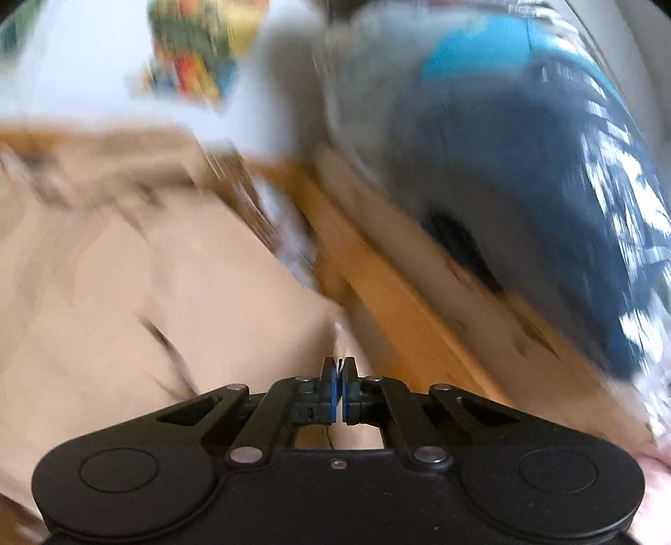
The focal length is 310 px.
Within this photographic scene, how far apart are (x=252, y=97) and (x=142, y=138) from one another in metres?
0.259

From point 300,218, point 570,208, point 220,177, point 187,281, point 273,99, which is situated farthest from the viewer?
point 273,99

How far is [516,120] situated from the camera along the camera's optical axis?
0.169 metres

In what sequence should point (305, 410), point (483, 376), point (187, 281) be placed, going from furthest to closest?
point (187, 281), point (483, 376), point (305, 410)

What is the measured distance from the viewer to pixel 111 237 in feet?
1.254

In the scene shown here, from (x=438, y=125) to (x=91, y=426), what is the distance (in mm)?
409

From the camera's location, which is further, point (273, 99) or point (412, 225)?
point (273, 99)

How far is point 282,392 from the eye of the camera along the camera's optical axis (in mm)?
88

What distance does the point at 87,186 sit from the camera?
1.341 feet

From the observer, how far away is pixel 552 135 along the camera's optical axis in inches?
5.84

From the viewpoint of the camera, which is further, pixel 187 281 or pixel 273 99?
pixel 273 99

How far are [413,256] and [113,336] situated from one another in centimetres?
36.3

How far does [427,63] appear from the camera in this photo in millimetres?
240

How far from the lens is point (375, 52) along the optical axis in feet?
0.962

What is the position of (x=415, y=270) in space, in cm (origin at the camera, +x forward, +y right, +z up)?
(32.6, 7.9, 2.0)

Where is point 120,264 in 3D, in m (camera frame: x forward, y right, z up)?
(0.359, -0.308, 0.035)

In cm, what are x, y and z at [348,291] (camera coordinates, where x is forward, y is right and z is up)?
(43.6, 1.1, -0.4)

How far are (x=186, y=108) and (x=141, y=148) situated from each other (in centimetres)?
15.0

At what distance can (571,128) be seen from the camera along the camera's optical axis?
13.8cm

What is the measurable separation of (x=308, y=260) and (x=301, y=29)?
0.535 m

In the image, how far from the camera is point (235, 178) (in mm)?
468

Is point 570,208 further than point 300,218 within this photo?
No

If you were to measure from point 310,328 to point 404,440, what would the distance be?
31.3 centimetres
